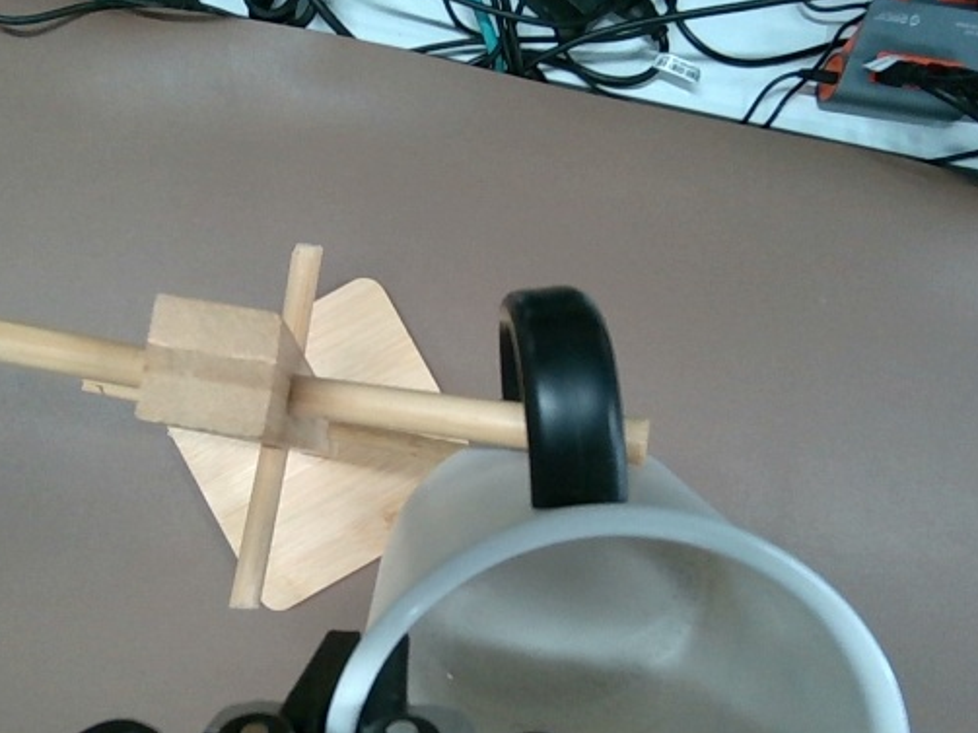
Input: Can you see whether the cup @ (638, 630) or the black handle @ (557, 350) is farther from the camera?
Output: cup
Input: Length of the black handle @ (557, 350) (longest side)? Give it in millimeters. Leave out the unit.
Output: 35
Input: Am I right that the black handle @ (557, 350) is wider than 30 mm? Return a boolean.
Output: False
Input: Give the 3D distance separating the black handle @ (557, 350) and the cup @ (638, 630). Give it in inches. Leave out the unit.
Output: 4.0
